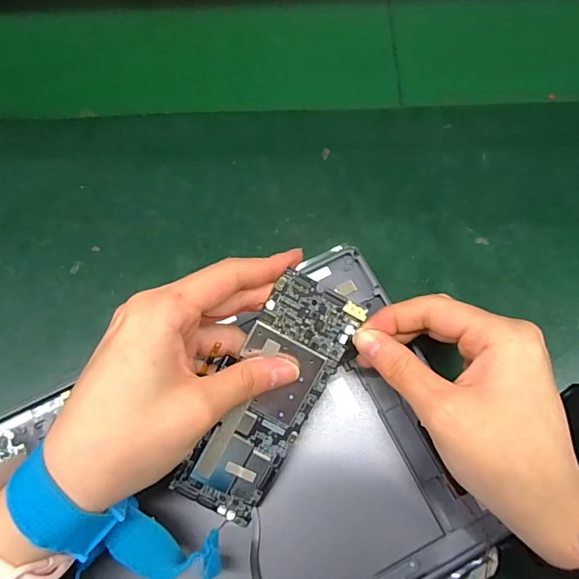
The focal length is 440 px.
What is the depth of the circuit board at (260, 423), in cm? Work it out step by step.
Opposite edges: (334, 289), (213, 511)
True size ≈ 12.3 cm
Size in the image = sqrt((334 - 213)^2 + (511 - 289)^2) = 253 px
Depth = focal length * true size / size in the image = 440 * 12.3 / 253 = 21.4 cm
